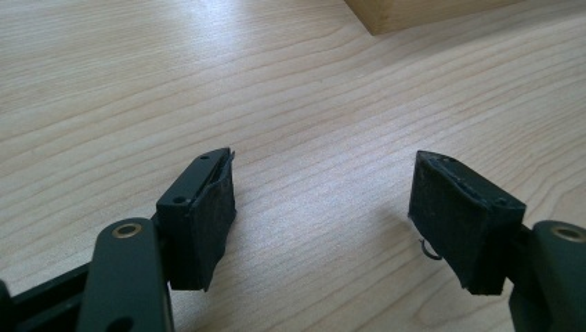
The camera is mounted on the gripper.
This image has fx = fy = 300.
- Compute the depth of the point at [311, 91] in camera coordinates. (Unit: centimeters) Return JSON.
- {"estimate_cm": 13.7}
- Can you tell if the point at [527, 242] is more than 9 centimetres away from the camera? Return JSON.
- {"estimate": false}
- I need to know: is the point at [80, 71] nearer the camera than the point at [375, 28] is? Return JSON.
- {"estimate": true}
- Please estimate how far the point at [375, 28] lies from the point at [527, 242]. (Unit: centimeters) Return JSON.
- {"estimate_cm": 12.8}
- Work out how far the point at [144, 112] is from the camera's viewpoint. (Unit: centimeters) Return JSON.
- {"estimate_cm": 12.6}
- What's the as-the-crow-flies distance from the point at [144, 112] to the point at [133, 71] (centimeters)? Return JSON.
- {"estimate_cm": 2.5}
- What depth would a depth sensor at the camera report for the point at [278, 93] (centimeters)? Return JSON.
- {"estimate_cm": 13.6}
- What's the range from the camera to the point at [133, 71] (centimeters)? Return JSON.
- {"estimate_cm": 13.6}
